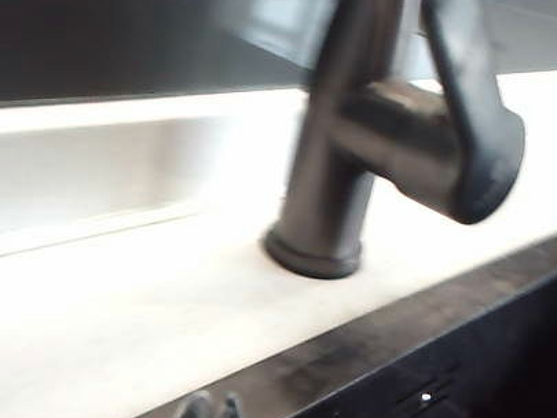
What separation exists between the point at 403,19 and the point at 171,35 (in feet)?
0.400

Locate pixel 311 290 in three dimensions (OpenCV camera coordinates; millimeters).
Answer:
(14, 34, 265)

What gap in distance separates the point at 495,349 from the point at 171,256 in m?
0.149

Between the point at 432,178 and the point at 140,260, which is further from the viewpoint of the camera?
the point at 140,260

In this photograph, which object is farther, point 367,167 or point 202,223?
point 202,223

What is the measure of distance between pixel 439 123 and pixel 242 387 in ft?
0.346

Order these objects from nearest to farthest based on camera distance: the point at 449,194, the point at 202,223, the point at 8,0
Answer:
1. the point at 449,194
2. the point at 8,0
3. the point at 202,223

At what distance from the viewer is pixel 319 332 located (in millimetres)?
240

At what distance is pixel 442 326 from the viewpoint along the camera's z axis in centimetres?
24.9

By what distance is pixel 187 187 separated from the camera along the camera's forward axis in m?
0.316

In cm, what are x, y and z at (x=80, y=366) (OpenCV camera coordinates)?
(-6.3, 5.0, 20.1)

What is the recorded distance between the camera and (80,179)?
281 mm

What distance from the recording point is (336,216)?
258 millimetres

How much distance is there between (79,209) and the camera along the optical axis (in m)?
0.285

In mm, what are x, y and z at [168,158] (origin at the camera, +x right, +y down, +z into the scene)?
(-54, -25, 305)

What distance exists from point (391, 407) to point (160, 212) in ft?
0.458

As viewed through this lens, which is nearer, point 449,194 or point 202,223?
point 449,194

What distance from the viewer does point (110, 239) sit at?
0.899 ft

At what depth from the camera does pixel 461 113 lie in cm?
18.0

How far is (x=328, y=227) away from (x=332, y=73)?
0.065 meters

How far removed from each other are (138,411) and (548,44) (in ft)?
1.568

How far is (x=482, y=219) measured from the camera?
0.213m

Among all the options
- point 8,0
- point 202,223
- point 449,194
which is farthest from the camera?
point 202,223
